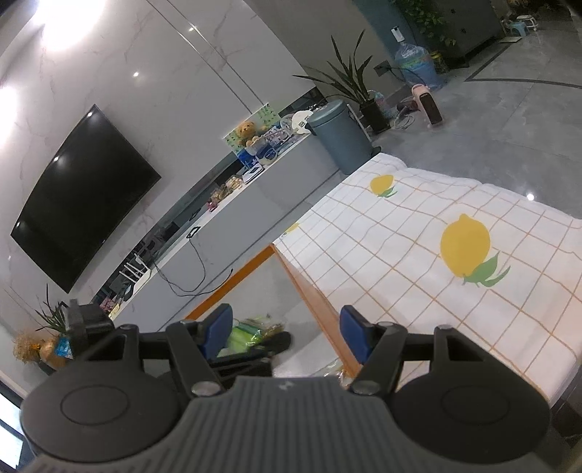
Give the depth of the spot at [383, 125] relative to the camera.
around 5.3 ft
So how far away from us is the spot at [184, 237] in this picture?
around 5.3 ft
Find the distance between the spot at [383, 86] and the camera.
around 5.7 ft
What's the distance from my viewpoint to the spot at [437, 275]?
around 1.0 ft
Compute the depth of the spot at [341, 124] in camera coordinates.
around 4.3 ft
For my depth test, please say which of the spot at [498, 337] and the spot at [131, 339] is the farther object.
the spot at [498, 337]
